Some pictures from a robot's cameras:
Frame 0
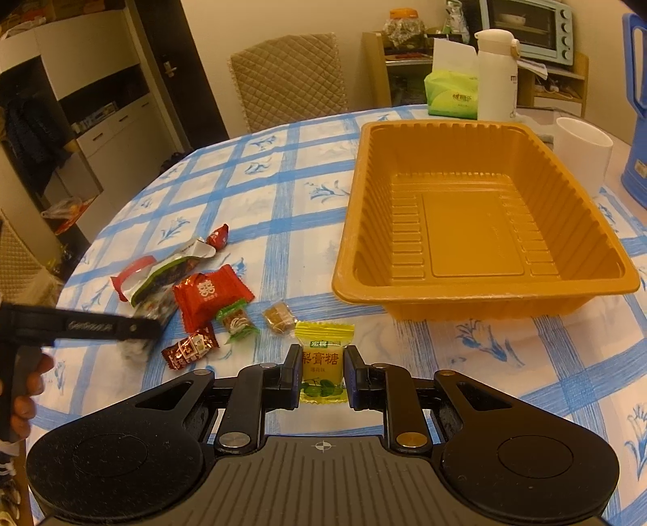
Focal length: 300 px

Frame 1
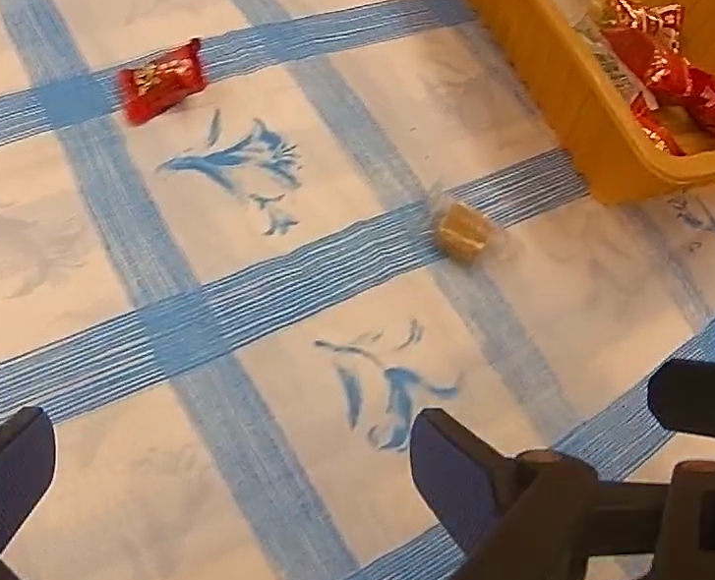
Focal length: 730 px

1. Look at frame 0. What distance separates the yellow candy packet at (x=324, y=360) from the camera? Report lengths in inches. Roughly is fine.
5 inches
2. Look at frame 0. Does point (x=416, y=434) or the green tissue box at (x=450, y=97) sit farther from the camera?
The green tissue box at (x=450, y=97)
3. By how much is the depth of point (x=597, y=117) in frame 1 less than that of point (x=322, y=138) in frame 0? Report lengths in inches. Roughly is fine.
7 inches
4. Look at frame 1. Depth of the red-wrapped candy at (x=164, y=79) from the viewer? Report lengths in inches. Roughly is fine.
11 inches
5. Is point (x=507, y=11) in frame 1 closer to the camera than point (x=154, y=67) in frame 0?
Yes
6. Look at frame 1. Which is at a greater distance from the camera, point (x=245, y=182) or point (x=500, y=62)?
Point (x=500, y=62)
